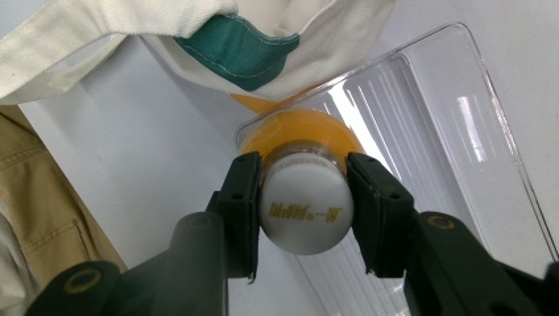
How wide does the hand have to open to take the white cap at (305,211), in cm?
2.8 centimeters

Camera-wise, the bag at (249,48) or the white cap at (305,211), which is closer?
The white cap

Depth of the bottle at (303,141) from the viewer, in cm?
11.1 centimeters

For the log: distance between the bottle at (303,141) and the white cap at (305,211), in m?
0.034 meters

